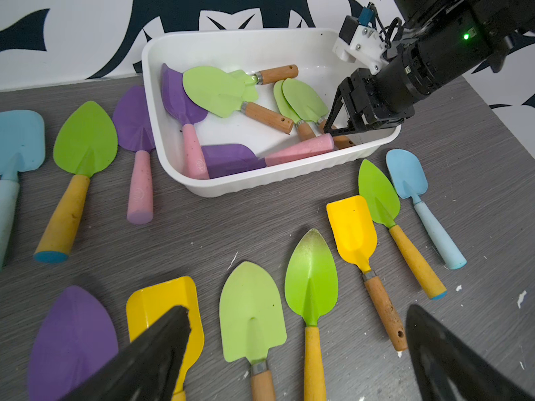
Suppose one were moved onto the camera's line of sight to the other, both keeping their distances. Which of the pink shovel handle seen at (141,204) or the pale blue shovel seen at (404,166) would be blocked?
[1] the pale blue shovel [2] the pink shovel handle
1

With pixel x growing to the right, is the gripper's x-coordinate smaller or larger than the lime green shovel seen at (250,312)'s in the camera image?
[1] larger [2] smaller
1

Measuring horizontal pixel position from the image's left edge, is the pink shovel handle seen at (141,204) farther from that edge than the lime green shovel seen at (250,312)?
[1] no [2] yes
1

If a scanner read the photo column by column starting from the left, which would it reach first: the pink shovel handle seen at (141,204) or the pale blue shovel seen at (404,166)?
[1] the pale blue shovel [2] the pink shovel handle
2

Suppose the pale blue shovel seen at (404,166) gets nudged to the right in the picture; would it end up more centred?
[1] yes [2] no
2

